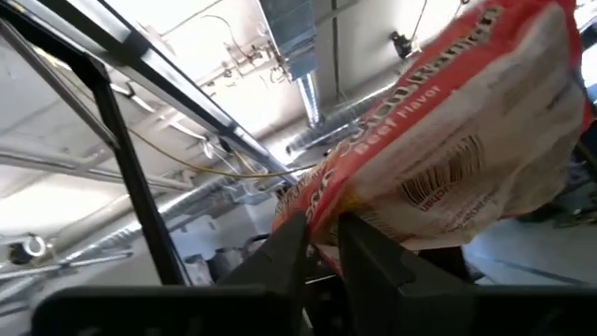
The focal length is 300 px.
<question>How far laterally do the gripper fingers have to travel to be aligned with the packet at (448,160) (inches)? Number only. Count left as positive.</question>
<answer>-1.6</answer>
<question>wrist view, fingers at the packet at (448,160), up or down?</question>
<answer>up</answer>
